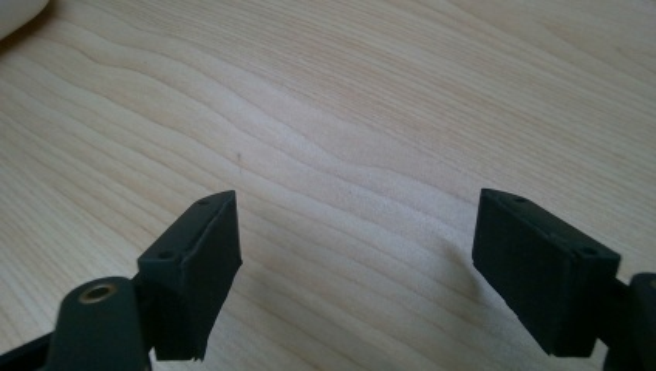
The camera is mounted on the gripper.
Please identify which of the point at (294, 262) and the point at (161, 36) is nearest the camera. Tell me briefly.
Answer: Looks like the point at (294, 262).
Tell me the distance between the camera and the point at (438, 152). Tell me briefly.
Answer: About 13.1 centimeters from the camera.
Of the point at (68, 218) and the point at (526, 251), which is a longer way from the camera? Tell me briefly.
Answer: Farther: the point at (68, 218)
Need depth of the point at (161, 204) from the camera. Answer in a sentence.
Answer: It's 12.5 centimeters away.
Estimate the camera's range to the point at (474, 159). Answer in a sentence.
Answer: It's roughly 12.9 centimeters from the lens.
